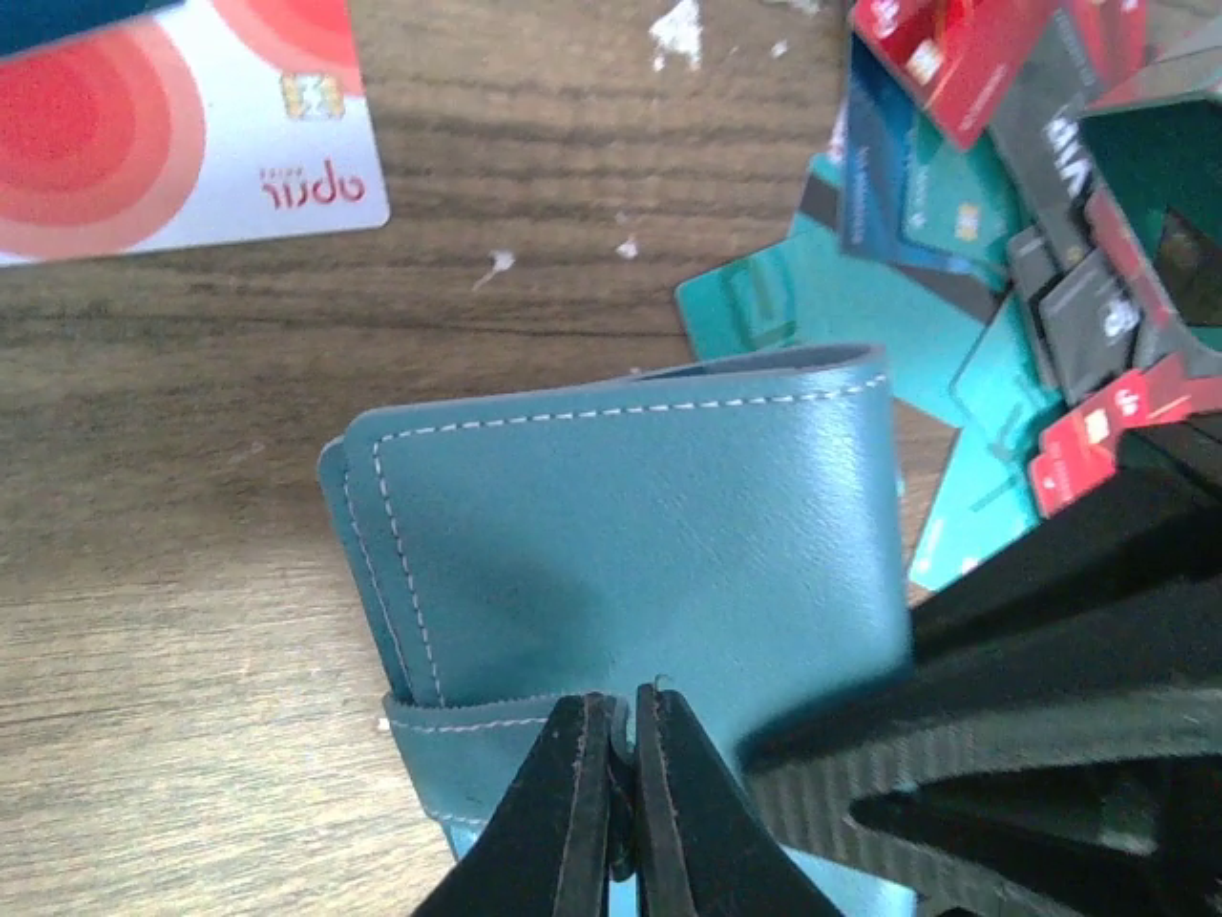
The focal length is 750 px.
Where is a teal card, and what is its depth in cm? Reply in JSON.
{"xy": [961, 199], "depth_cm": 23.2}
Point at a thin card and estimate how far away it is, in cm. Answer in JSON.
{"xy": [188, 125], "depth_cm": 14.6}
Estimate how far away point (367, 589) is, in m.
0.102
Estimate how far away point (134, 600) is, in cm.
14.7
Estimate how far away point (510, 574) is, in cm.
9.7
